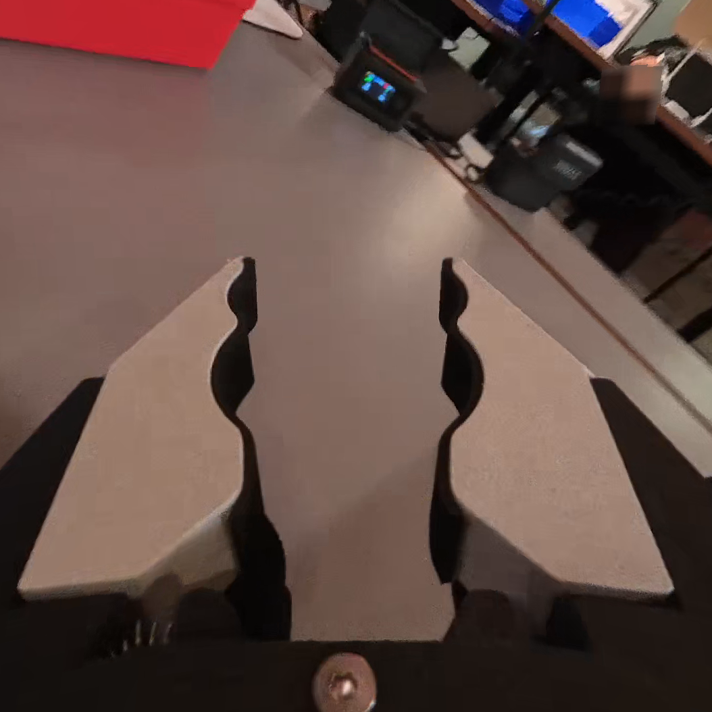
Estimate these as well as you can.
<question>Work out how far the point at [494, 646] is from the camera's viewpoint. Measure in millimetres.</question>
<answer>The point at [494, 646] sits about 56 millimetres away.</answer>
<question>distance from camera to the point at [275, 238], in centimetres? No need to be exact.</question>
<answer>Approximately 29 centimetres.</answer>
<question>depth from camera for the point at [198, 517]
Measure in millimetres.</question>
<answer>The point at [198, 517] sits about 71 millimetres away.</answer>
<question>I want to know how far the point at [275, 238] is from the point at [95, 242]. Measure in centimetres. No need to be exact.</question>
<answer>It comes to 10 centimetres.</answer>
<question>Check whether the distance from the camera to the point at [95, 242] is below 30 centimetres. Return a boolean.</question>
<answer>True</answer>
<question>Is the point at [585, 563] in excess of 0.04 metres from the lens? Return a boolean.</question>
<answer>True</answer>
